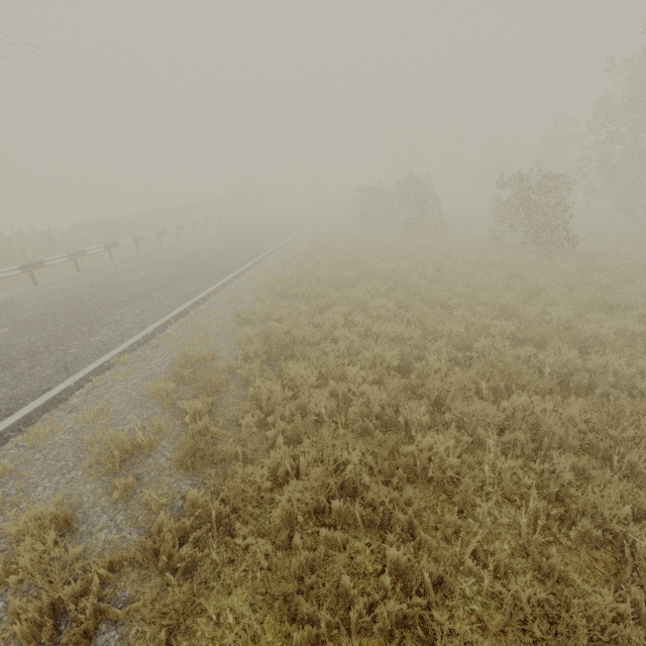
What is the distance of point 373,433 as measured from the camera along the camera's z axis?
5.01 meters

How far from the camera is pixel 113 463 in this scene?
4.34 meters

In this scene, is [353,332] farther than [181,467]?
Yes

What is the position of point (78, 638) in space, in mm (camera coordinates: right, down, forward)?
(-1960, 2525, 2586)

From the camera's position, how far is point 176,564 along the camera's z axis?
10.7 ft

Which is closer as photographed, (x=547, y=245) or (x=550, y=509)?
(x=550, y=509)

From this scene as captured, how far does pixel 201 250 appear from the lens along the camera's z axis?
55.6ft

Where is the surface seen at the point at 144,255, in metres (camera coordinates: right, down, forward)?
(-9.20, -3.47, 16.69)

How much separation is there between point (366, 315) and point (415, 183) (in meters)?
15.4

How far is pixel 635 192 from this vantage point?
1717cm

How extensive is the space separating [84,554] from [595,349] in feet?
27.8

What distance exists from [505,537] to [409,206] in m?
18.3

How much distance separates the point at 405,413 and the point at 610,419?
2.81m

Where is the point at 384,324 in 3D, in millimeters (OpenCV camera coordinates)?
(1394, 35, 7375)

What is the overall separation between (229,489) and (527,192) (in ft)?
52.0

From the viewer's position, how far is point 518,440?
443cm

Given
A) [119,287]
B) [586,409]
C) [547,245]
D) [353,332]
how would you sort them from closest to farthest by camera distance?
[586,409]
[353,332]
[119,287]
[547,245]

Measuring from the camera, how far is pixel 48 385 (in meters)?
6.05

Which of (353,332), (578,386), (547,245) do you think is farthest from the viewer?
(547,245)

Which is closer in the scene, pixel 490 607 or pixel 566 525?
pixel 490 607

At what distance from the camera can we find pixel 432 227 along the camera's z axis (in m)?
18.6

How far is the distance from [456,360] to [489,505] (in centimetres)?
347

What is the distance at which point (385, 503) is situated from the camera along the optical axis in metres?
3.58
